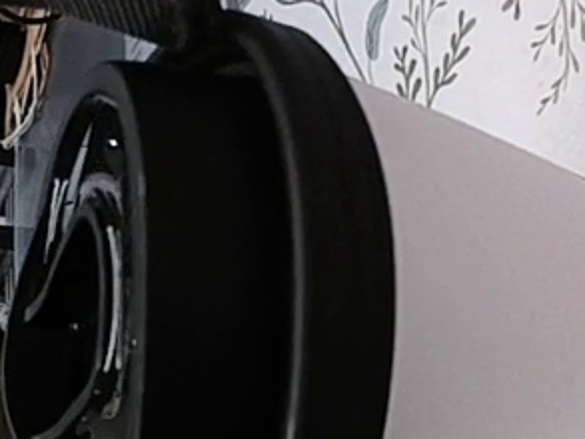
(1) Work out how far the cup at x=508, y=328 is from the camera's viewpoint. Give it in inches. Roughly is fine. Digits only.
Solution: 3
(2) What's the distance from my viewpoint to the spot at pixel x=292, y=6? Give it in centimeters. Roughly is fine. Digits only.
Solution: 29
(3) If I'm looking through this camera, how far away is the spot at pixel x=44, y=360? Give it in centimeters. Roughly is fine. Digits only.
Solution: 10
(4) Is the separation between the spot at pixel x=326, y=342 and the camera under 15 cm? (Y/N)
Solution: Y.
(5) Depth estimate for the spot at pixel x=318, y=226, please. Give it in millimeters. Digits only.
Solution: 67
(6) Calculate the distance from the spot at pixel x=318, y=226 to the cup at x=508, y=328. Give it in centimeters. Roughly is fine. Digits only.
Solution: 3
